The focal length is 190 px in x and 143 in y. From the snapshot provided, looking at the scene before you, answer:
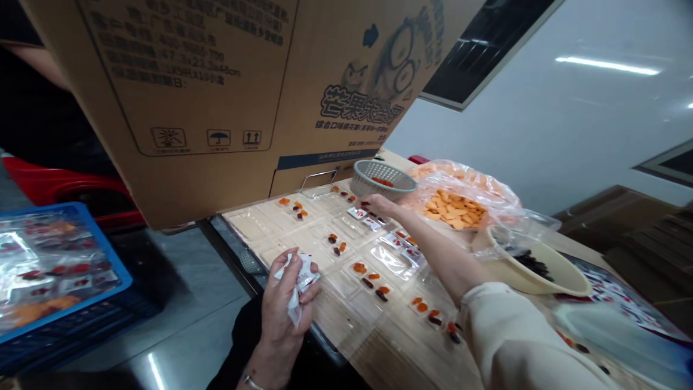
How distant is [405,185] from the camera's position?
721mm

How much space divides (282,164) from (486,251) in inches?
21.63

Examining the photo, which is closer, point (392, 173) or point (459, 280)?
point (459, 280)

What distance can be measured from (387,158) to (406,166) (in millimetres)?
138

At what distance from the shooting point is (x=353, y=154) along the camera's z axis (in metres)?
0.617

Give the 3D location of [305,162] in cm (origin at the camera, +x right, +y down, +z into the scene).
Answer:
(-10.1, -10.6, 45.6)

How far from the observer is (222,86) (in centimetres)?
21.6

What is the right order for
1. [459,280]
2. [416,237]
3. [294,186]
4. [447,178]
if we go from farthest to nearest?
[447,178] → [294,186] → [416,237] → [459,280]

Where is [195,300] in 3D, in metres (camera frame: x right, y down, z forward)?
(-0.640, 0.593, 0.713)

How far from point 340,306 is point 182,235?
1104mm

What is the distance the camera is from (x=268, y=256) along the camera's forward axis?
336mm

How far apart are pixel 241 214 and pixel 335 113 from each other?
1.166ft

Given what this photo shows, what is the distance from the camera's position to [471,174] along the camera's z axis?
0.748m

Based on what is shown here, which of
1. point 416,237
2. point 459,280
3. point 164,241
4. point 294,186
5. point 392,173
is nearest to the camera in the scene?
point 459,280

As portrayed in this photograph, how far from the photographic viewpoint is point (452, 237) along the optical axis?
0.628 meters

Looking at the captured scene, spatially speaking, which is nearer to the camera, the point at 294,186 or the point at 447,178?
the point at 294,186

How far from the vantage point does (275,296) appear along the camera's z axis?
0.711ft

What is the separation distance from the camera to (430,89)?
201.9 centimetres

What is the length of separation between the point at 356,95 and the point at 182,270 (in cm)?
115.2

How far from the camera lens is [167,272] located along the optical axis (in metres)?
0.776

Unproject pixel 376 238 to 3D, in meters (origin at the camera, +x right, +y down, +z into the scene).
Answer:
(0.075, 0.150, 0.485)

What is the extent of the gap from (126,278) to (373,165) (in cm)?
87.8

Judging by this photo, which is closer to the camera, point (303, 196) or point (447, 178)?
point (303, 196)
